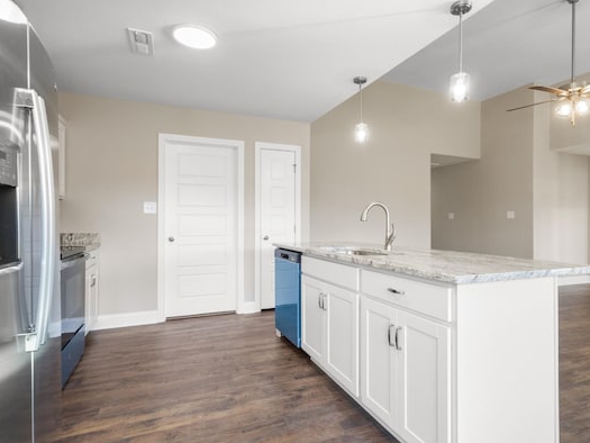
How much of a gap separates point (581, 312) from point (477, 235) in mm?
2472

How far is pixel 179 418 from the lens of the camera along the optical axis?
2.00 meters

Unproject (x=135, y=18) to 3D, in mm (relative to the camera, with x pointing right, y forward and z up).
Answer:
(-1011, 2239, 1296)

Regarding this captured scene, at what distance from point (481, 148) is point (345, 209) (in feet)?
10.3

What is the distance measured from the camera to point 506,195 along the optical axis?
5.70 meters

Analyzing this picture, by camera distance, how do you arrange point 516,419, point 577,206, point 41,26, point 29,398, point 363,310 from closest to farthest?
point 29,398 < point 516,419 < point 363,310 < point 41,26 < point 577,206

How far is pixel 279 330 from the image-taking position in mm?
3221

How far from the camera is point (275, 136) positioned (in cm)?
434

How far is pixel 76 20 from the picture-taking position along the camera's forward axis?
7.46 feet

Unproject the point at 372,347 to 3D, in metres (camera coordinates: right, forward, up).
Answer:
(0.41, 1.79, -0.66)

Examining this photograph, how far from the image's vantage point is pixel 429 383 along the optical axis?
54.6 inches

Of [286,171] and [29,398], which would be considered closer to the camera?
[29,398]

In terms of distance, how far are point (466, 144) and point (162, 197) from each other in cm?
511

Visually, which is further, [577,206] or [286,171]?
[577,206]

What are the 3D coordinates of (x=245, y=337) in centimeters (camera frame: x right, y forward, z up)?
(-46, 331, -110)

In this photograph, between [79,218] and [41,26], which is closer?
[41,26]

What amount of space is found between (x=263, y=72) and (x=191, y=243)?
6.91 feet

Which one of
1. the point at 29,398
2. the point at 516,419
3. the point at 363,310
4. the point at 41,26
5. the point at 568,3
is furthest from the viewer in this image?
the point at 568,3

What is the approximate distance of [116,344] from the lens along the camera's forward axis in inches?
126

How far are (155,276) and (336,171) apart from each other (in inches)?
105

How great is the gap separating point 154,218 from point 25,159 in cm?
290

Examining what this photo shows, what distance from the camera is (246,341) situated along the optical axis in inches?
127

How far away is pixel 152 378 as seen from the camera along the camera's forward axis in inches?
99.5
